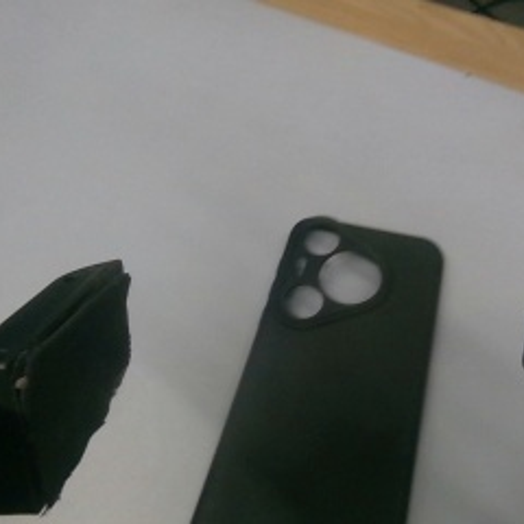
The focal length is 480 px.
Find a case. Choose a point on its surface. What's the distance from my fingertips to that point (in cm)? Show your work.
Where the fingertips would meet: pixel (316, 288), depth ~ 11.2 cm
Case: pixel (341, 372), depth ~ 20.1 cm
Forward = object depth - fingertip depth = 20.1 - 11.2 = 8.9 cm
Right of the fingertips ~ 1.8 cm
Down from the fingertips ~ 4.1 cm
Distance = sqrt(forward**2 + right**2 + down**2) = sqrt(8.9**2 + 1.8**2 + 4.1**2) = 10.0 cm
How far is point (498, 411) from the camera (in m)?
0.196
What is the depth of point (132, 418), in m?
0.209
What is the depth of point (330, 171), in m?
0.275
